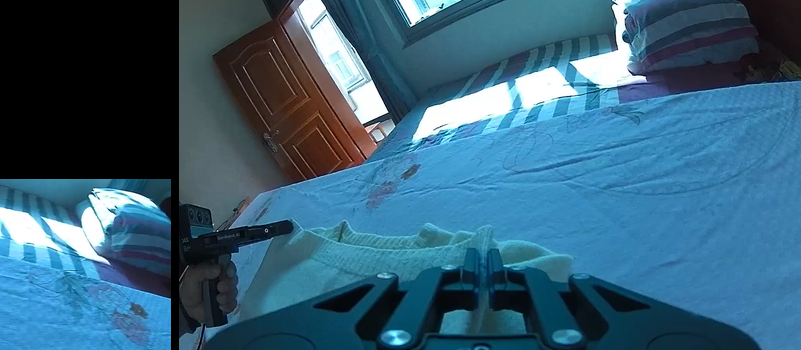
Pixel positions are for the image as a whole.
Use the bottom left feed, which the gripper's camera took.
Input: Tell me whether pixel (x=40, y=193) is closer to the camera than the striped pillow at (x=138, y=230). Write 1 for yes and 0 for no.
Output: 0
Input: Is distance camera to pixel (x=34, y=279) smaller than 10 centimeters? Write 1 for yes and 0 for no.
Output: 0
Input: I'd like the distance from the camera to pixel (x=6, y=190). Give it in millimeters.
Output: 1558 millimeters
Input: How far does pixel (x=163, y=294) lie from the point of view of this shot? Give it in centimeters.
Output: 115.5 centimeters
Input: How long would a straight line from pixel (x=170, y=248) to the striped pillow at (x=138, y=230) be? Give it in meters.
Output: 0.204 meters
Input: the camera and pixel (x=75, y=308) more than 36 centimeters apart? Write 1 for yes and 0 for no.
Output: 0
